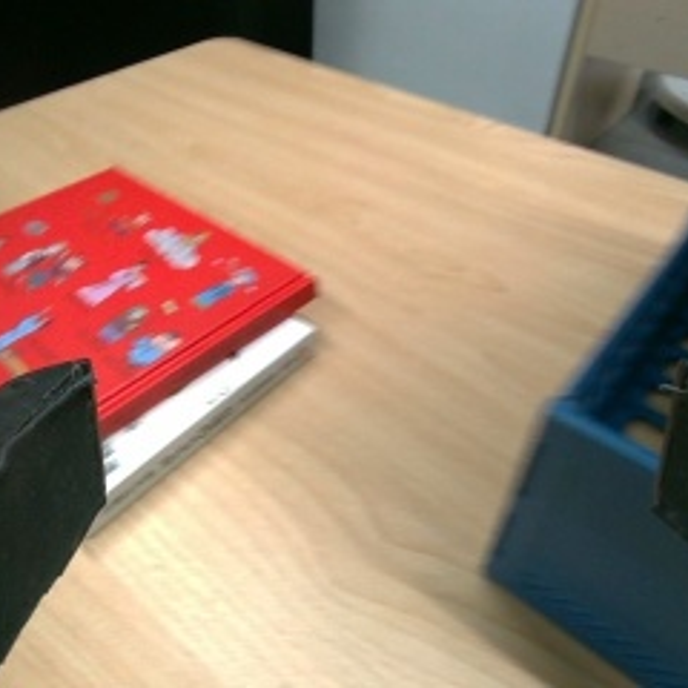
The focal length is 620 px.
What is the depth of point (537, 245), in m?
0.364
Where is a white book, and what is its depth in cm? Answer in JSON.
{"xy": [150, 445], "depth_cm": 23.7}
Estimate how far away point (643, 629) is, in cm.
17.7
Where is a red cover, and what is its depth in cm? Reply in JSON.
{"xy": [101, 276], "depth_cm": 29.6}
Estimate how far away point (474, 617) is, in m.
0.207
